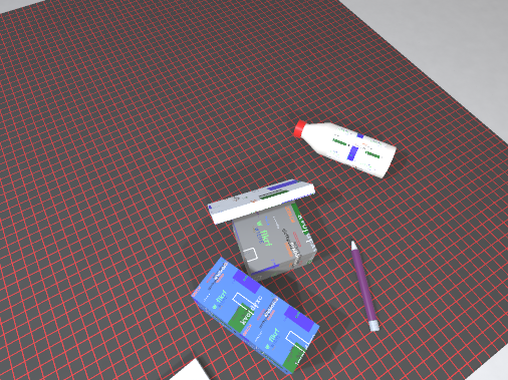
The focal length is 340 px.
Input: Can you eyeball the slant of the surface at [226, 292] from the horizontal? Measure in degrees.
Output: 0
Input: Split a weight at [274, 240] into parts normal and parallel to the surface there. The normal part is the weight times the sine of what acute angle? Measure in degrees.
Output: 90
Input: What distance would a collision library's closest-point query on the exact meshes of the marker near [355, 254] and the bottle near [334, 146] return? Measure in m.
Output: 0.116
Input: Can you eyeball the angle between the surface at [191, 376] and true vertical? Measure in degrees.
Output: 90
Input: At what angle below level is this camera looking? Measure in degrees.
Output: 61
